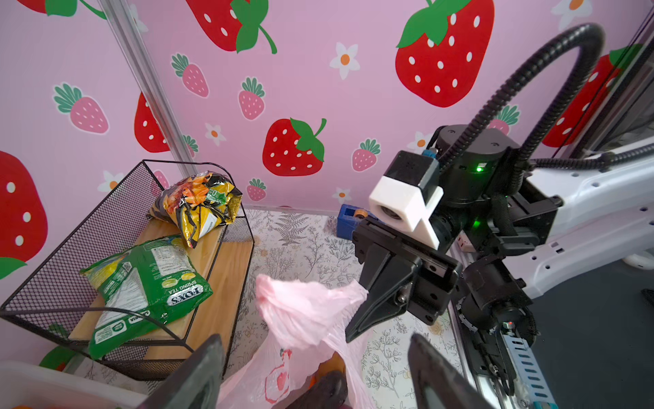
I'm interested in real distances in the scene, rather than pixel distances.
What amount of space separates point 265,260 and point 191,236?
260 mm

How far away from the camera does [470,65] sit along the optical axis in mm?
449

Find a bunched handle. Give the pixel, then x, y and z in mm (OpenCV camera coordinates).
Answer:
[300, 304], at (-7, 36, 99)

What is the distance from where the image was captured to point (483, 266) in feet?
1.260

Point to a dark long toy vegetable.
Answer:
[322, 388]

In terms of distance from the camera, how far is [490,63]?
0.443 meters

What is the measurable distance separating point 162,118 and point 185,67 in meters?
0.151

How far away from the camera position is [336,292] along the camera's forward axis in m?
0.126

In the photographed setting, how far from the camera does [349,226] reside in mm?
592

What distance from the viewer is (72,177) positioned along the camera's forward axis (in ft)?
1.444

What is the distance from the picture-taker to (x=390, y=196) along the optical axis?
6.14 inches

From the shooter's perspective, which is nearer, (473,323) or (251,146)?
(473,323)

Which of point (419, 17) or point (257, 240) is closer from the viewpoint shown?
point (419, 17)

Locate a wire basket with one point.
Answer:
[89,248]

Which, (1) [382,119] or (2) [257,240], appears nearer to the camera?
(1) [382,119]

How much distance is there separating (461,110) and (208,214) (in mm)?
556

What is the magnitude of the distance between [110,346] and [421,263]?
0.360 m

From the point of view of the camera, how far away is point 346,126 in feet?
1.851

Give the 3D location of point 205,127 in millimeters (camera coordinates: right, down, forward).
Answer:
(-308, -225, 633)

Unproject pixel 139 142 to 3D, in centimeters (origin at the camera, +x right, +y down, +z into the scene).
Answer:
(-44.4, -16.8, 57.1)
